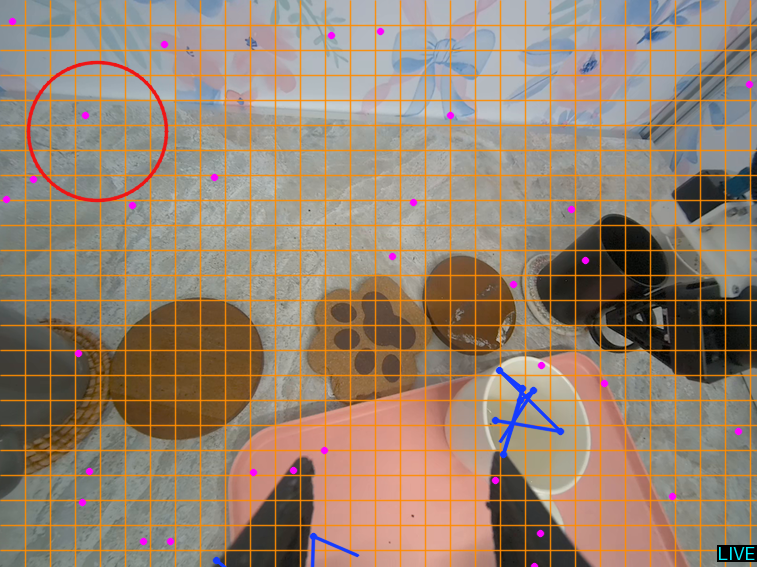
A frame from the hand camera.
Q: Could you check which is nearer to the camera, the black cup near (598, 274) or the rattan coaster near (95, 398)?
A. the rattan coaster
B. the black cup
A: A
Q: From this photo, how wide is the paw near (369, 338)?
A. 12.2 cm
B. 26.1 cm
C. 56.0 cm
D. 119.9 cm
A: A
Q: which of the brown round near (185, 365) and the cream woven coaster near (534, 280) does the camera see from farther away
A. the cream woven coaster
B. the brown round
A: A
